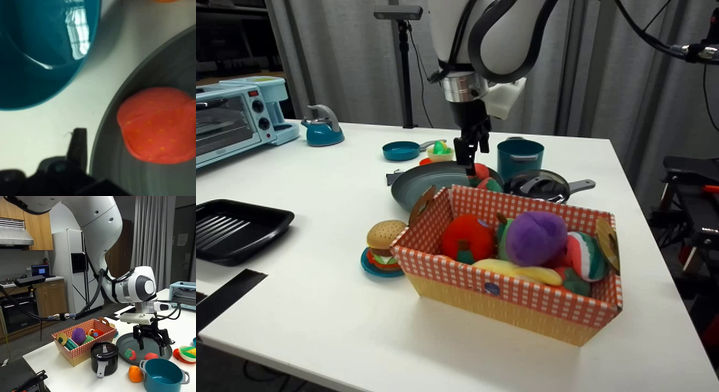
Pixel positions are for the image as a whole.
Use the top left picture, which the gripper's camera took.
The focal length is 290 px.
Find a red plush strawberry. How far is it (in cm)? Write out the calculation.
Position in the image: (162, 125)
Endpoints: (160, 87), (160, 164)
Apparent size = 164 - 87 = 77 px
Real size: about 4.7 cm
Distance from the camera = focal length * real size / apparent size = 290 * 4.7 / 77 = 17.7 cm
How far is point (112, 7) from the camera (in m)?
0.13
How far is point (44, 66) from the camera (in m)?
0.23
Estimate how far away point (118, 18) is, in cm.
21.1
